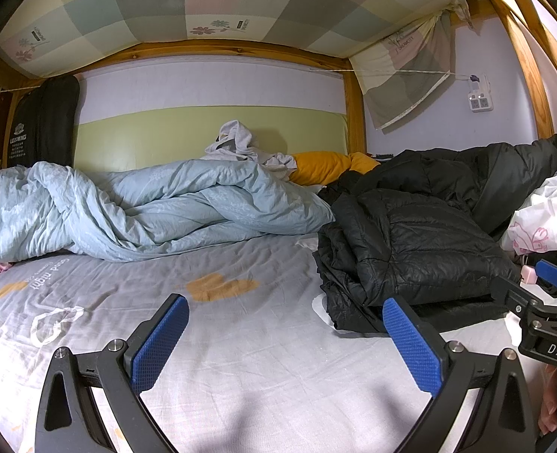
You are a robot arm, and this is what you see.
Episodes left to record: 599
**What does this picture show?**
A gripper is held over a bed with a pale sheet, a bunched-up light blue duvet, a black puffy item and an orange pillow or cloth near the headboard.

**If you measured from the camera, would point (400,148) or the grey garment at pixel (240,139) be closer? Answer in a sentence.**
The grey garment at pixel (240,139) is the nearer one.

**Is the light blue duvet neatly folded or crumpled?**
Crumpled

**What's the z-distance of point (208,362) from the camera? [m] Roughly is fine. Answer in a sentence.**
It's roughly 0.22 m from the lens.

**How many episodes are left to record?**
There are 599 episodes left to record.

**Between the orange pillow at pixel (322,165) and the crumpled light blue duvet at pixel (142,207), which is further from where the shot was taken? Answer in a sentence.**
The farther one is the orange pillow.

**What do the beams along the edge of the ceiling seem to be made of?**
Wood

